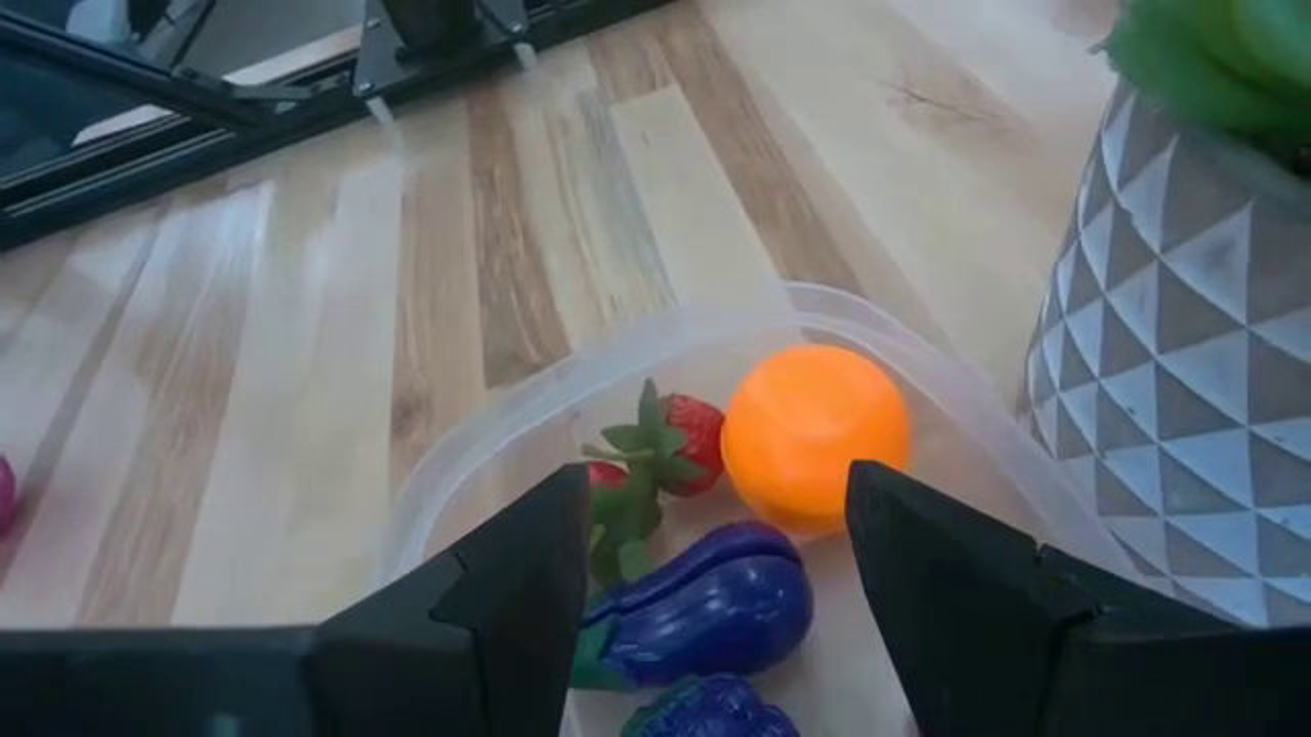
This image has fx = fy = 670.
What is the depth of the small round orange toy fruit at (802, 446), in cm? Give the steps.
Physical size ≈ 5.3 cm
Edge pixels: (746, 504), (883, 366)
Size in pixels = √((883 − 746)² + (504 − 366)²) = 194 px
Distance = focal length × physical size ÷ size in pixels = 670 × 5.3 ÷ 194 = 18.3 cm
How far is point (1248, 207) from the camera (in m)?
0.09
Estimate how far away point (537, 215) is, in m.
0.35
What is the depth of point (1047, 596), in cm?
6.2
